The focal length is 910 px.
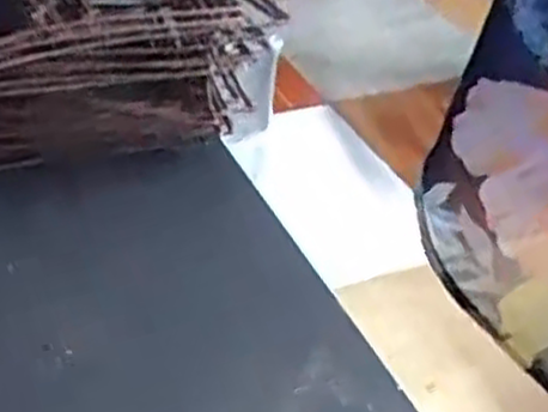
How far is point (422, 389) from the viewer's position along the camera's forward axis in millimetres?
1603

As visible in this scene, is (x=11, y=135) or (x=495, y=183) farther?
(x=11, y=135)

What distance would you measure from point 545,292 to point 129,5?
69.8cm

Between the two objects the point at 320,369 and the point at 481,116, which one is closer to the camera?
the point at 481,116

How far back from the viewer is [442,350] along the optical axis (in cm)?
165.0

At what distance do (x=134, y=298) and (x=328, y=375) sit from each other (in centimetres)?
17.5

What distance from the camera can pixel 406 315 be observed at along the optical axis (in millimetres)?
1708

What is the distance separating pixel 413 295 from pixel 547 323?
4.713 ft

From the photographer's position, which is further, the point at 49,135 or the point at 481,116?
the point at 49,135

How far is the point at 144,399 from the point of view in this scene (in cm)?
62.7

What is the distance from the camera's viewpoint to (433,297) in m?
1.720

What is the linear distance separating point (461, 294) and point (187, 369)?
14.47 inches

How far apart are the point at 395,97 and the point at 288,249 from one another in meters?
1.726

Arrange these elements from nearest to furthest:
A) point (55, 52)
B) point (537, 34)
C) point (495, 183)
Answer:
point (537, 34)
point (495, 183)
point (55, 52)

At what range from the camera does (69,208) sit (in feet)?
2.423

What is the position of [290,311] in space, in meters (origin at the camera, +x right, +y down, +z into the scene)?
(0.012, 0.080, 0.685)

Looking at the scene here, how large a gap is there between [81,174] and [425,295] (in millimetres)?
1091

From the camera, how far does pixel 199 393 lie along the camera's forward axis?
2.088 feet

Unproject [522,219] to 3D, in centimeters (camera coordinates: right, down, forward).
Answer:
(8.2, 0.5, 31.0)

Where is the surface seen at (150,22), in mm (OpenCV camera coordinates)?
(-101, -148, 750)

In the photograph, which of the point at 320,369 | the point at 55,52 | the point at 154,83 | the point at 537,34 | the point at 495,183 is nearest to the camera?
the point at 537,34

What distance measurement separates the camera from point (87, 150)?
0.758m

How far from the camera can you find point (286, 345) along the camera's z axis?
2.169 ft
